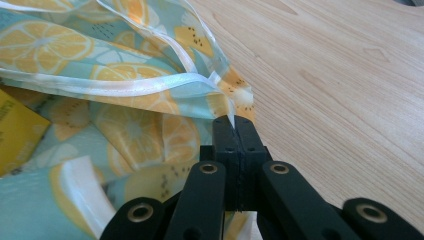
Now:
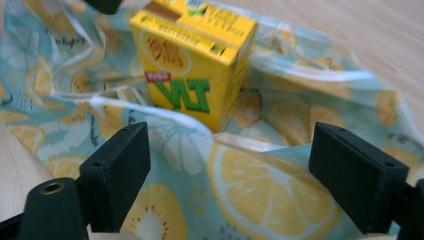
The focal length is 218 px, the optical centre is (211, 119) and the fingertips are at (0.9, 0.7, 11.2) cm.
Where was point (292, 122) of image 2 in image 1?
[126, 130]
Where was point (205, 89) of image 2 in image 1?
out of view
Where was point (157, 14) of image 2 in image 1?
out of view
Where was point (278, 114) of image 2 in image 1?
[108, 117]
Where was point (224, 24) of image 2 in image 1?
out of view
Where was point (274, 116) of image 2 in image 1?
[103, 120]
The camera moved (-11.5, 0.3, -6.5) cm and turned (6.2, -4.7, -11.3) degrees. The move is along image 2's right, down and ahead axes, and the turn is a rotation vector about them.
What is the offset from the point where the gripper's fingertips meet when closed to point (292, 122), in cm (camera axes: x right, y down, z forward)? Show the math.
In image 1: (126, 130)
Lens distortion: small
Corrected for the turn = (126, 130) rotated by (-6.2, 4.7, 11.3) degrees = (143, 138)
Disparity in x = 143 - 292 = -149 px
Pixels from centre = 143 - 211 = -68 px
Depth = (focal length × move right - pixels from centre × move ahead) / disparity = (218 × (-11.5) - (-68) × (-6.5)) / (-149) = (-2507 - 442) / (-149) = -2949 / (-149) = 19.8 cm
Right of the camera = (x - centre x) × depth / focal length = (292 - 211) × 19.8 / 218 = 7.4 cm
Down from the camera = (y - centre y) × depth / focal length = (122 - 119) × 19.8 / 218 = 0.3 cm
From the fingertips = (right, down, depth) - fingertips = (7.4, 0.3, 19.8) - (0.9, 0.7, 11.2) = (6.5, -0.4, 8.6) cm
If I closed now, would that point be between the fingertips? no
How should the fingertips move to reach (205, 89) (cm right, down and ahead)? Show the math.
In image 1: out of view, so can't triangulate
Depth by eye ≈ 13.5 cm
Right of the camera = (x - centre x) × depth / focal length = (205 - 211) × 13.5 / 218 = -0.4 cm
Down from the camera = (y - centre y) × depth / focal length = (89 - 119) × 13.5 / 218 = -1.9 cm
From the fingertips = (right, down, depth) - fingertips = (-0.4, -1.9, 13.5) - (0.9, 0.7, 11.2) = (-1.3, -2.6, 2.3) cm
If I closed now, would that point be between the fingertips? no
